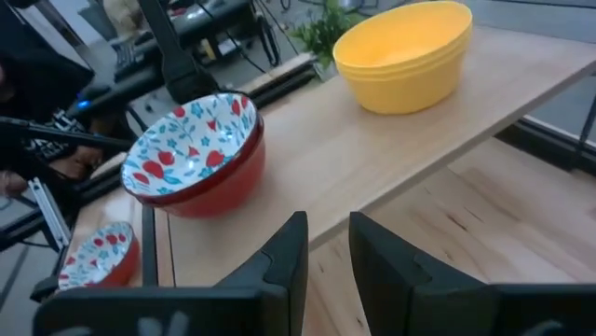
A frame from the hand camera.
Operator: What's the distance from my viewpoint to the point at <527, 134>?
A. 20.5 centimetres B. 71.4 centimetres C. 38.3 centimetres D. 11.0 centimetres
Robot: C
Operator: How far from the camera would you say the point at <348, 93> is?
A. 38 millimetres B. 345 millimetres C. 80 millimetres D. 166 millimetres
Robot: B
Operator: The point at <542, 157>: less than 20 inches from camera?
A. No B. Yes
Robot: B
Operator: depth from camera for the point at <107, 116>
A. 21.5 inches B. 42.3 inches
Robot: B
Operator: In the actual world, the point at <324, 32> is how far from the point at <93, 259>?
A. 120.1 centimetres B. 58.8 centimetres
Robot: B
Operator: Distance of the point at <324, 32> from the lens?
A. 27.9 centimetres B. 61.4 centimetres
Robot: B
